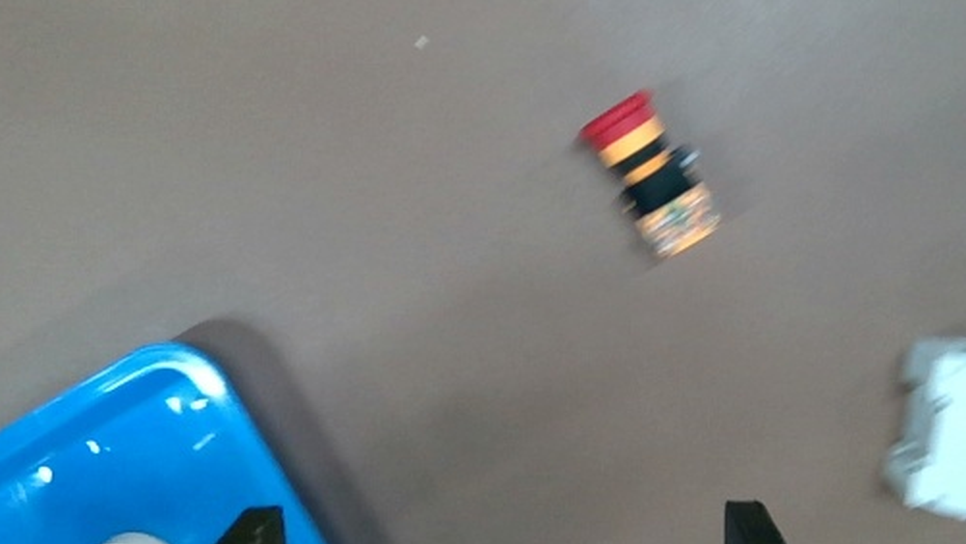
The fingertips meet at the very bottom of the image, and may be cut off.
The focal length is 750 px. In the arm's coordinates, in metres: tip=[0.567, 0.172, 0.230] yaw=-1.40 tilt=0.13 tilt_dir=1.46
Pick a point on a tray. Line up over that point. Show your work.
Tray: at (49, 494)
Spot straight below the gripper: (583, 322)
Gap right in the picture ≈ -0.315 m
Gap up in the picture ≈ -0.103 m
Picture right, in the arm's axes = (cos(yaw), sin(yaw)) = (cos(-1.40), sin(-1.40)) = (0.170, -0.985)
Picture up, in the arm's axes = (-sin(yaw), cos(yaw)) = (0.985, 0.170)
Move = gap right × picture right + gap up × picture up = -0.315 × (0.170, -0.985) + (-0.103) × (0.985, 0.170) = (-0.155, 0.293) m
Target = tip + move = (0.567, 0.172) + (-0.155, 0.293) = (0.412, 0.465) m
Length of the move = √((-0.155)² + 0.293²) = 0.331 m
Lined up before moving (within 0.02 m)? 0.331 ≥ 0.02, so no
